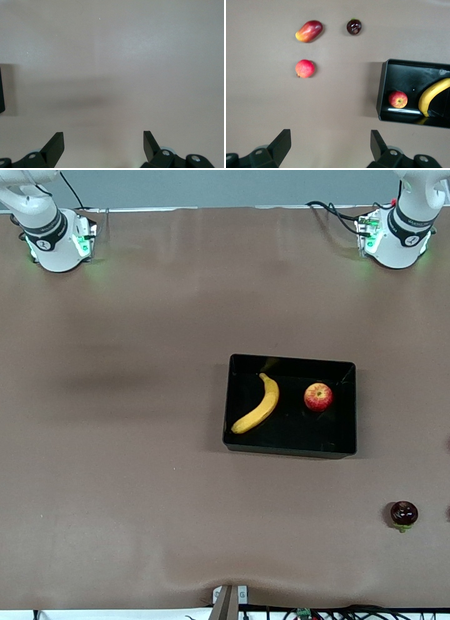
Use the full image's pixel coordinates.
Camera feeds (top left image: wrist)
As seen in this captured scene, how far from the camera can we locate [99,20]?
57.1 centimetres

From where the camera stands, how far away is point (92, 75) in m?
0.613

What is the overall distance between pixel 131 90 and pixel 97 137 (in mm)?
289

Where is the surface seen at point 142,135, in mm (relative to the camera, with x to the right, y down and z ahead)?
(143, 245, 651)

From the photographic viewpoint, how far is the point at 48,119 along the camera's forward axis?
0.662 meters

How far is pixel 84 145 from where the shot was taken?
67.7 centimetres

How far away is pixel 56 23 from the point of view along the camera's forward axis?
58.2 centimetres

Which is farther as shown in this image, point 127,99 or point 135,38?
point 127,99

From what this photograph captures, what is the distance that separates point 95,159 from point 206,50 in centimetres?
73.1

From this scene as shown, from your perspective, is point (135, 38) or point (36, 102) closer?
point (135, 38)

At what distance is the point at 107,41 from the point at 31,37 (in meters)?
0.343

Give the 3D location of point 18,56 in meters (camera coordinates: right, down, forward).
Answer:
(-0.433, -0.127, 0.615)

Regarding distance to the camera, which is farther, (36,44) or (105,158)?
(105,158)

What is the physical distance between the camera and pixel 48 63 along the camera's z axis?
0.614 meters

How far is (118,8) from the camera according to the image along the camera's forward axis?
55.9cm

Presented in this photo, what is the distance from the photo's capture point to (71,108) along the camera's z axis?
646 millimetres

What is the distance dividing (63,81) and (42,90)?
4.53 inches

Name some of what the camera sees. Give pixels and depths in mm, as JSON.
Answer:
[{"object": "box", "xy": [1, 94], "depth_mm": 642}]
